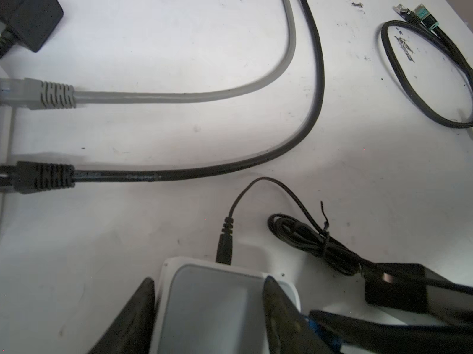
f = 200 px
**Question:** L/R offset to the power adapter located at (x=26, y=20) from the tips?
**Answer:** Should be 10.5 centimeters to the left.

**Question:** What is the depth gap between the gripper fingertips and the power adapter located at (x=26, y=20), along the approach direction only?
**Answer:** Close to 8.2 centimeters.

